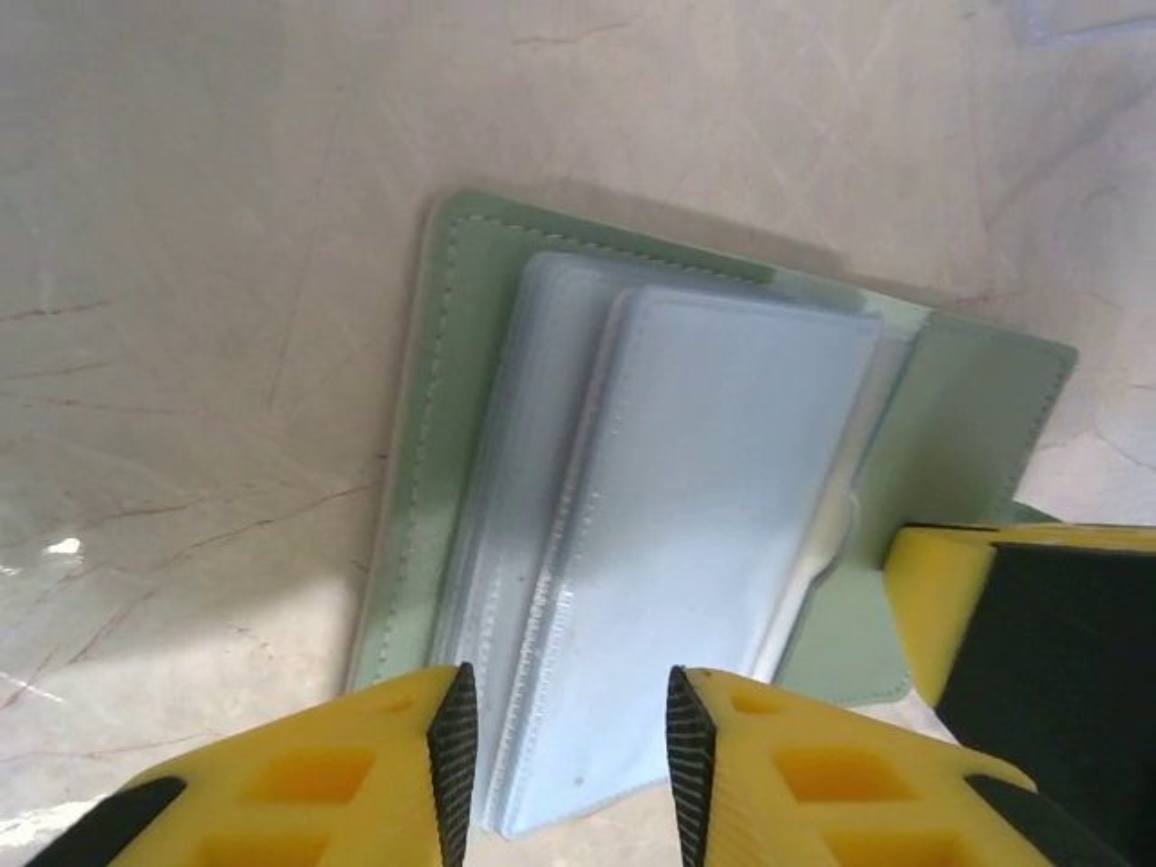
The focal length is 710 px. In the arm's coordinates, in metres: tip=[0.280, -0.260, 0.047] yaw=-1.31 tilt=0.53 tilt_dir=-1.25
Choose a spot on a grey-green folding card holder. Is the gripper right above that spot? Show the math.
Grey-green folding card holder: pixel (972, 396)
Where the gripper would land: (505, 618)
Offset right in the image ≈ 0.123 m
Offset up in the image ≈ 0.011 m
Image right, in the arm's axes = (cos(yaw), sin(yaw)) = (cos(-1.31), sin(-1.31)) = (0.258, -0.966)
Image up, in the arm's axes = (-sin(yaw), cos(yaw)) = (0.966, 0.258)
Move = offset right × image right + offset up × image up = 0.123 × (0.258, -0.966) + 0.011 × (0.966, 0.258) = (0.042, -0.116) m
Target = tip + move = (0.280, -0.260) + (0.042, -0.116) = (0.322, -0.376) m
Length of the move = √(0.042² + (-0.116)²) = 0.123 m
Lined up (within 0.02 m)? 0.123 ≥ 0.02, so no
